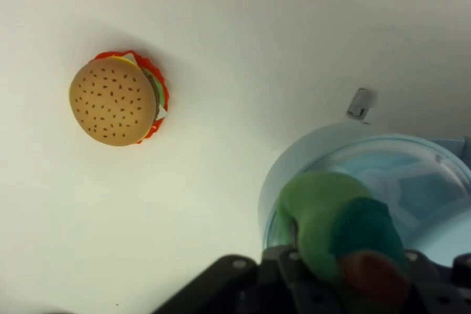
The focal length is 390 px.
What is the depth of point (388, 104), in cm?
36.4
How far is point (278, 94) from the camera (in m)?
0.35
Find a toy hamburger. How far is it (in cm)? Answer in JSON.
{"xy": [119, 96], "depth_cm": 29.1}
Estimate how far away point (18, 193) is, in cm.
36.9
